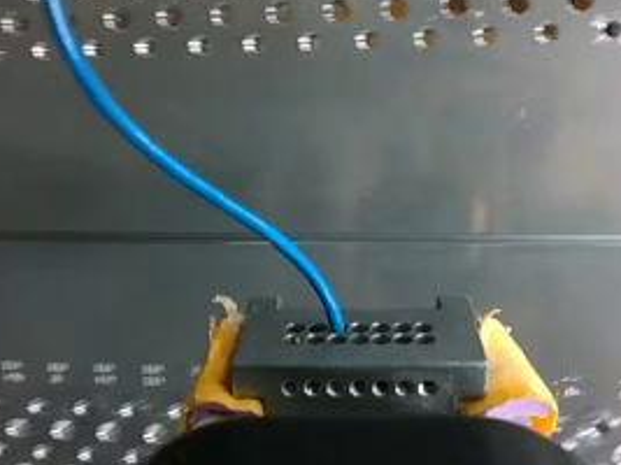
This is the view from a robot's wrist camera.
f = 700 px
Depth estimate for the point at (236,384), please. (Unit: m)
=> Looks like 0.117 metres.
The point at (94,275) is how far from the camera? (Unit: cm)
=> Around 27.7 centimetres.
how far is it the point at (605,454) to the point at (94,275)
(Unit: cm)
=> Just about 20.4 centimetres.
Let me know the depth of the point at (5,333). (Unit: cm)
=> 28.9 centimetres from the camera.
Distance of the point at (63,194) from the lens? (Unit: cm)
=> I'd estimate 27.3 centimetres.
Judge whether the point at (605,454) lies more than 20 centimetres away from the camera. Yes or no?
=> yes
